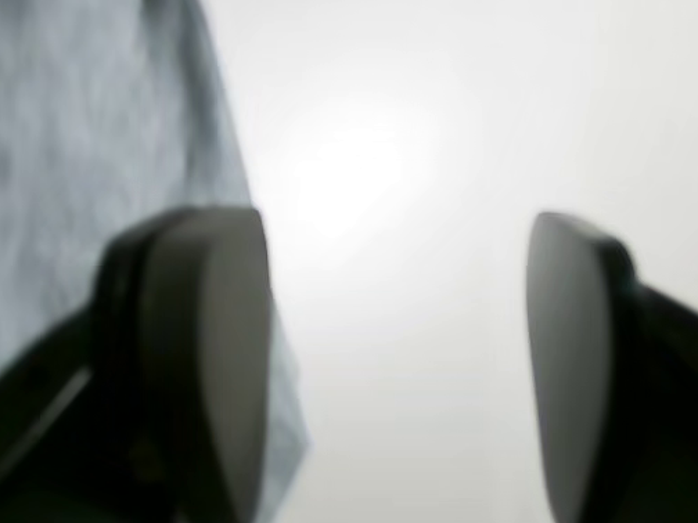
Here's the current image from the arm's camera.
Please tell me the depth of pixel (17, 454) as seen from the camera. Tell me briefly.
Maybe 0.071 m.
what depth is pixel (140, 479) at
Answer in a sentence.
Its depth is about 0.090 m.
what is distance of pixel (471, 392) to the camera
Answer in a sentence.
I'd estimate 0.320 m.
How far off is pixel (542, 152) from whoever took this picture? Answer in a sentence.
The depth is 0.383 m.
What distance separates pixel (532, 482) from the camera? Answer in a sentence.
That's 0.329 m.
